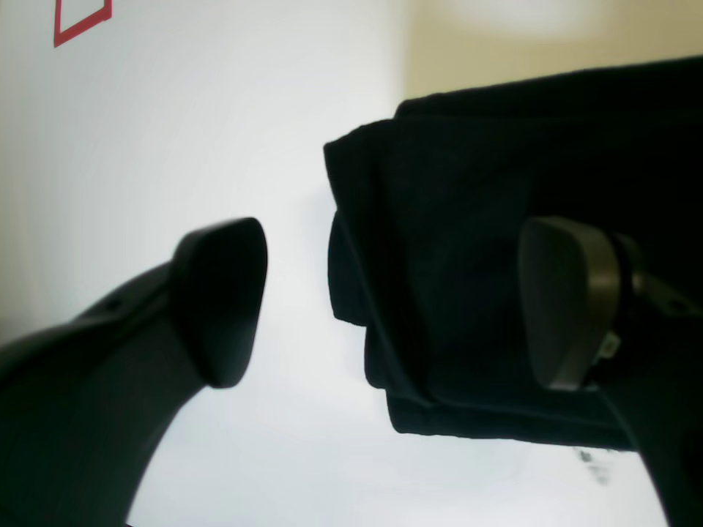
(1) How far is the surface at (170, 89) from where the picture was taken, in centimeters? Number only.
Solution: 28.7
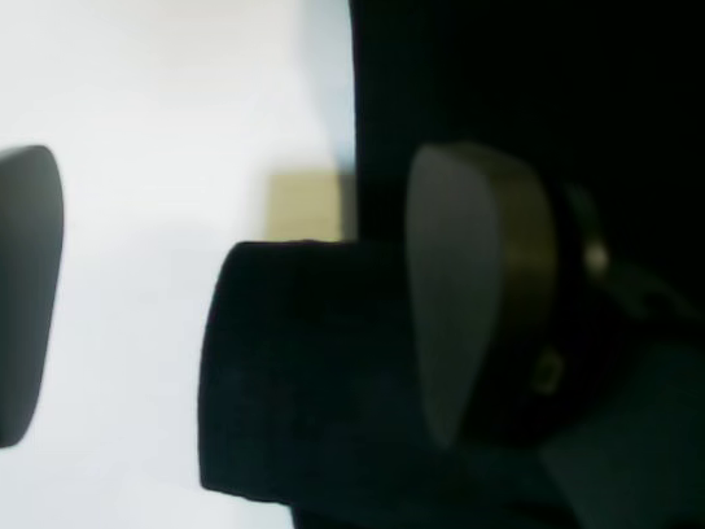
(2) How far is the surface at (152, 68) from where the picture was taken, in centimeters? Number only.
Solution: 17.1
